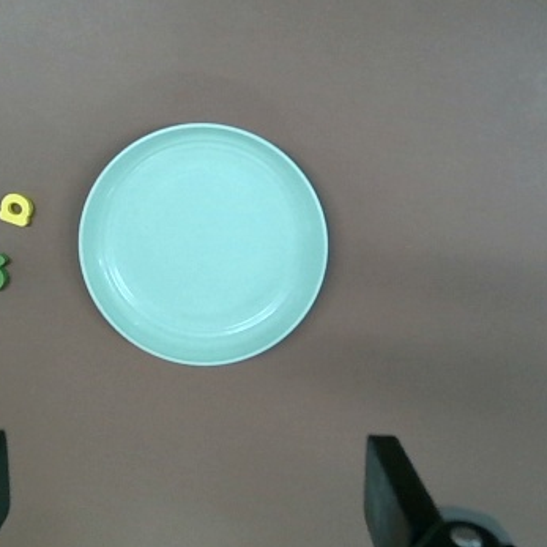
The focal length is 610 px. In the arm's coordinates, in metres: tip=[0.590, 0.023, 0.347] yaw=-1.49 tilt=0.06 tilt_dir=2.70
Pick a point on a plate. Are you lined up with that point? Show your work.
Plate: at (202, 232)
Spot straight below the gripper: (228, 227)
Offset right in the image ≈ -0.022 m
Offset up in the image ≈ -0.003 m
Image right, in the arm's axes = (cos(yaw), sin(yaw)) = (cos(-1.49), sin(-1.49)) = (0.081, -0.997)
Image up, in the arm's axes = (-sin(yaw), cos(yaw)) = (0.997, 0.081)
Move = offset right × image right + offset up × image up = -0.022 × (0.081, -0.997) + (-0.003) × (0.997, 0.081) = (-0.005, 0.022) m
Target = tip + move = (0.590, 0.023) + (-0.005, 0.022) = (0.585, 0.045) m
Length of the move = √((-0.005)² + 0.022²) = 0.023 m
Lined up (within 0.02 m)? 0.023 ≥ 0.02, so no
